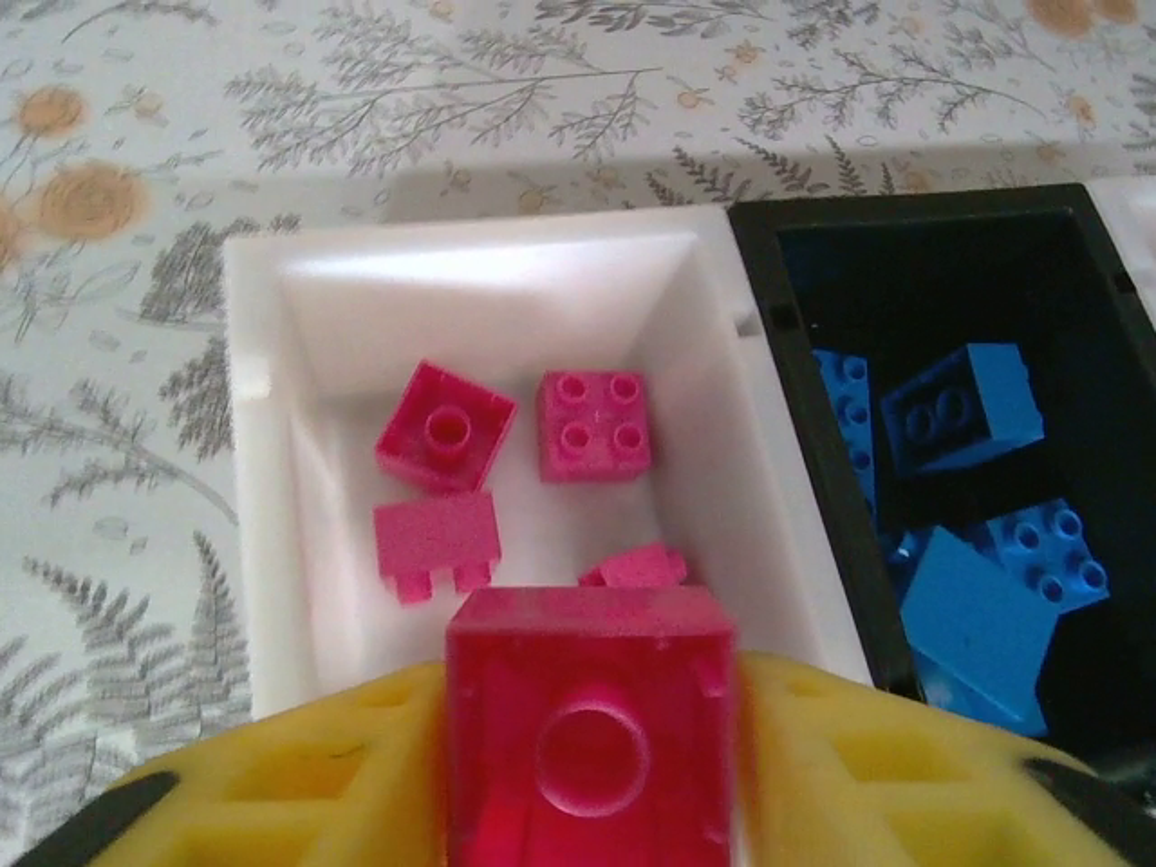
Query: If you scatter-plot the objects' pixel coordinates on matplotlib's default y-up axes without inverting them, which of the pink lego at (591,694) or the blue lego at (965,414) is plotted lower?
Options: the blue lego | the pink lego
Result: the blue lego
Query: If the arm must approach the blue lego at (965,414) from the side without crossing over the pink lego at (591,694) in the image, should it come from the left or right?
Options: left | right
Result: right
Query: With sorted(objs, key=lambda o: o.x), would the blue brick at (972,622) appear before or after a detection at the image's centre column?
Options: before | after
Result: after
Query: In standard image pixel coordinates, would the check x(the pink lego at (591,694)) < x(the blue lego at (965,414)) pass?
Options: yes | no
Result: yes
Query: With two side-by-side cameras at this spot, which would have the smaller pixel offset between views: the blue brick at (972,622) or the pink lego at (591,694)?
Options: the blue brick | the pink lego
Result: the blue brick
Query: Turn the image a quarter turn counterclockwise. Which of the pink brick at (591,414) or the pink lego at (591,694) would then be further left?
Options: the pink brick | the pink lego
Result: the pink brick
